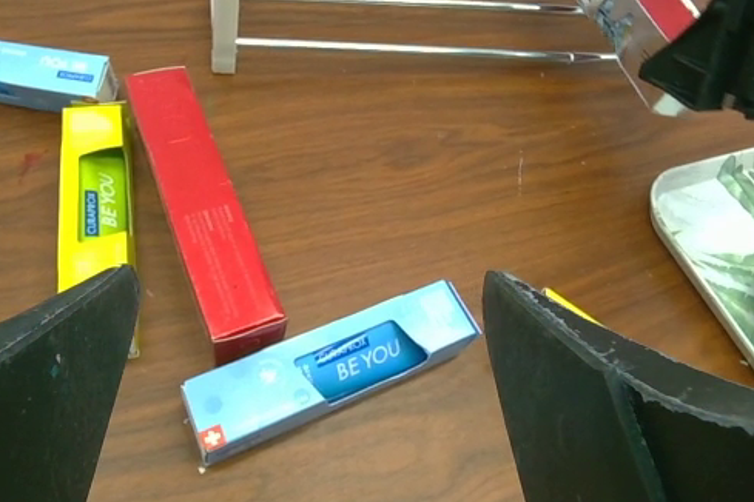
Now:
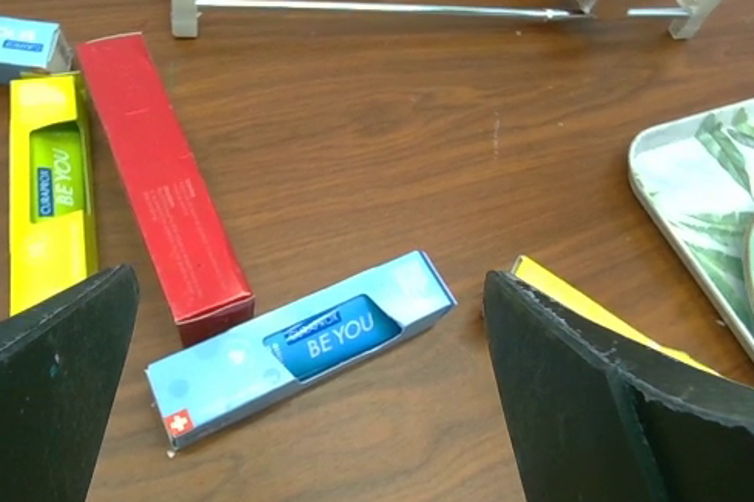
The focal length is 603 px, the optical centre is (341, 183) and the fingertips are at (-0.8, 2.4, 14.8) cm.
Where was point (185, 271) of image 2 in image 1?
[222, 292]
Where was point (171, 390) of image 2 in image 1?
[206, 406]
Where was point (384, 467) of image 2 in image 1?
[408, 492]
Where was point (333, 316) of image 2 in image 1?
[362, 341]
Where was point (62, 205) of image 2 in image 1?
[106, 226]
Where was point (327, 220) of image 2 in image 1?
[356, 249]
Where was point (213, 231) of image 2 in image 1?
[249, 255]
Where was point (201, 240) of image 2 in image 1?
[237, 263]
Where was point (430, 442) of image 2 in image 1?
[454, 469]
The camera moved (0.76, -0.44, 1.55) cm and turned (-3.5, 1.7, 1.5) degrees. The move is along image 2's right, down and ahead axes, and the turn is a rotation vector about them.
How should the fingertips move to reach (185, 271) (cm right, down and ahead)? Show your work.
In image 1: (222, 292)
Lens distortion: small
Without the rotation = (222, 292) rotated by (3.5, -1.7, -1.5) degrees = (207, 258)
Disparity in x = 207 − 185 = 22 px
Pixels from centre = 207 − 341 = -134 px
Depth = (focal length × move right − pixels from centre × move ahead) ÷ disparity = (603 × 0.76 − (-134) × 1.55) ÷ 22 = (458.28 − (-207.7)) ÷ 22 = 665.98 ÷ 22 = 30.3 cm
Right of the camera = (x − centre x) × depth ÷ focal length = (185 − 341) × 30.3 ÷ 603 = -7.8 cm
Down from the camera = (y − centre y) × depth ÷ focal length = (271 − 183) × 30.3 ÷ 603 = 4.4 cm
From the fingertips = (right, down, depth) − fingertips = (-7.8, 4.4, 30.3) − (-0.8, 2.4, 14.8) = (-7.0, 2.0, 15.5) cm
Would the fingertips close on that exact spot? no
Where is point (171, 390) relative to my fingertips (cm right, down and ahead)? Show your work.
In image 1: (206, 406)
Lens distortion: small
Without the rotation = (206, 406) rotated by (3.5, -1.7, -1.5) degrees = (195, 370)
Disparity in x = 195 − 171 = 24 px
Pixels from centre = 195 − 341 = -146 px
Depth = (focal length × move right − pixels from centre × move ahead) ÷ disparity = (603 × 0.76 − (-146) × 1.55) ÷ 24 = (458.28 − (-226.3)) ÷ 24 = 684.58 ÷ 24 = 28.5 cm
Right of the camera = (x − centre x) × depth ÷ focal length = (171 − 341) × 28.5 ÷ 603 = -8.0 cm
Down from the camera = (y − centre y) × depth ÷ focal length = (390 − 183) × 28.5 ÷ 603 = 9.8 cm
From the fingertips = (right, down, depth) − fingertips = (-8.0, 9.8, 28.5) − (-0.8, 2.4, 14.8) = (-7.2, 7.4, 13.7) cm
Would the fingertips close on that exact spot? no
